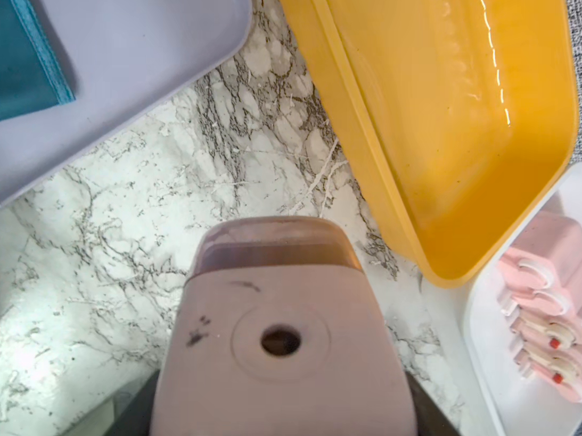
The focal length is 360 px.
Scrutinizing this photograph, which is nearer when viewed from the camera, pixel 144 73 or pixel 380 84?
pixel 144 73

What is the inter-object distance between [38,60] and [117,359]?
0.193 meters

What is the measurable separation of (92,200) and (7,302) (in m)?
0.076

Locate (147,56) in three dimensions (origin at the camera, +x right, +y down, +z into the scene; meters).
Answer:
(-0.095, -0.100, 0.223)

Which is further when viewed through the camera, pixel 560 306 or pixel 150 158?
pixel 560 306

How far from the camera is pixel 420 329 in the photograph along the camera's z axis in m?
0.429

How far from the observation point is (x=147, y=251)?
0.256 metres

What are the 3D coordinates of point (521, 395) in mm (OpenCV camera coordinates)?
(344, 247, 576)

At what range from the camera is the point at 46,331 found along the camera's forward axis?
0.234 metres

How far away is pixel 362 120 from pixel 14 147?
215 mm

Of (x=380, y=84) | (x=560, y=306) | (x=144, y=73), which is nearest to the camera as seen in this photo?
(x=144, y=73)

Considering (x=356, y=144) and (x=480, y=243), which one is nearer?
(x=356, y=144)

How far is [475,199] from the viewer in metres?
0.390

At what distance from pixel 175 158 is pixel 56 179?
75 mm

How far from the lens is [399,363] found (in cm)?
8.1

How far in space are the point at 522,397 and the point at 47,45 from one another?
2.322 feet

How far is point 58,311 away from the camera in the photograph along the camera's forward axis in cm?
23.6

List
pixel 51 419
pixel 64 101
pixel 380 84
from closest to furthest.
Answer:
pixel 64 101, pixel 51 419, pixel 380 84

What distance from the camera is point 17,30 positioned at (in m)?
0.180

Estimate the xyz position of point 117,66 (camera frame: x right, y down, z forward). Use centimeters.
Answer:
(-11.1, -9.1, 21.6)

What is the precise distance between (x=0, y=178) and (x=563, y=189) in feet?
1.686

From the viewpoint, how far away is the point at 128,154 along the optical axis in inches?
9.25

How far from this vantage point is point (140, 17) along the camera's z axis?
0.213 m
